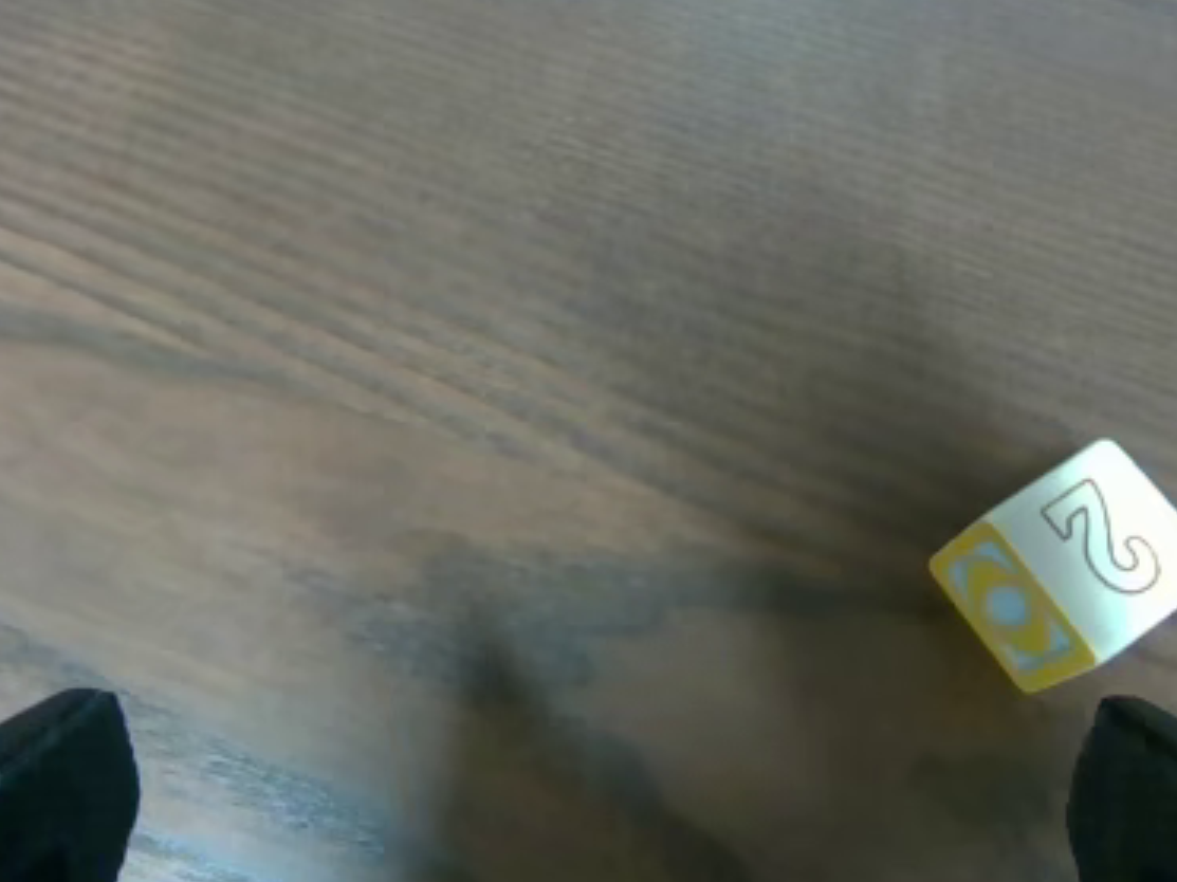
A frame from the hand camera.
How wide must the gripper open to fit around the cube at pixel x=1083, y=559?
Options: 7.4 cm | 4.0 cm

4.0 cm

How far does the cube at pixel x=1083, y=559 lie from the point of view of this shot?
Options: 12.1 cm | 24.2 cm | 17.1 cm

17.1 cm

